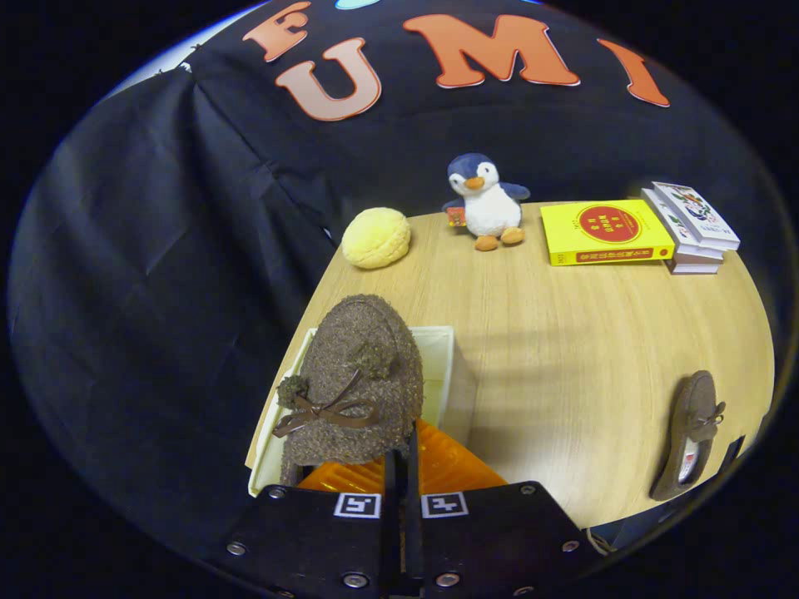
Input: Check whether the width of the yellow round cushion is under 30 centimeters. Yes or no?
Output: Yes
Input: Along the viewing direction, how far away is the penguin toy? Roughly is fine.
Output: 48 centimeters
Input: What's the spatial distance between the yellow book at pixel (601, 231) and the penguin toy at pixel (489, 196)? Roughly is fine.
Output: 24 centimeters
